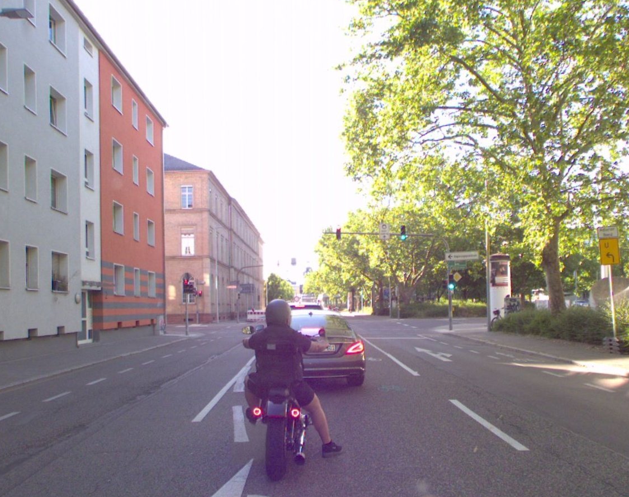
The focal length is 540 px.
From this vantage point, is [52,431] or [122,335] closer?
[52,431]

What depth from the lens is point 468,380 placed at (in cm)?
1057

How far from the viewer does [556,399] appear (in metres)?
8.43

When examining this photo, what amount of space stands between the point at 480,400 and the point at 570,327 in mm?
11373

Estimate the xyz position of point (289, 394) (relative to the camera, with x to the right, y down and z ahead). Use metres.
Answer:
(-0.23, 1.34, 4.91)

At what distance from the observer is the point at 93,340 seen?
71.8ft

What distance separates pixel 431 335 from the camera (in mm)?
26283

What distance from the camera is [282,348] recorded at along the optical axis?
489cm

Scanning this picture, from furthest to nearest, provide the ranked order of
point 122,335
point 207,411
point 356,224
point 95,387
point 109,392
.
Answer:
point 356,224 > point 122,335 > point 95,387 > point 109,392 > point 207,411

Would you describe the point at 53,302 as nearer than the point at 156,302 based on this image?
Yes

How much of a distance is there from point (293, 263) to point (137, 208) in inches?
1029

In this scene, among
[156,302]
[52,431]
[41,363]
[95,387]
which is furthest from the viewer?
[156,302]

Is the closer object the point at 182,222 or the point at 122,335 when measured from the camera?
the point at 122,335

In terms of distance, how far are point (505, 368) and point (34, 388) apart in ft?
34.2

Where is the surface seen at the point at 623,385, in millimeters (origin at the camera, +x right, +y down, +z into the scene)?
(5683, 2517, 9972)

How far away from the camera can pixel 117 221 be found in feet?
81.8

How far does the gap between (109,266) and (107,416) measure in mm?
16324

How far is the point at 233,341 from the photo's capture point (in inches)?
926

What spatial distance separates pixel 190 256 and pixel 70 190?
95.6ft

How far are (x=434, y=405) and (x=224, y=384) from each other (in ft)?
14.8

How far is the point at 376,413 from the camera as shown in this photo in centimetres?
731

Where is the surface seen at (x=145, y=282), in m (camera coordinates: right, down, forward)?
(-8.78, 1.80, 27.82)

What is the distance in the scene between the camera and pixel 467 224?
168 ft
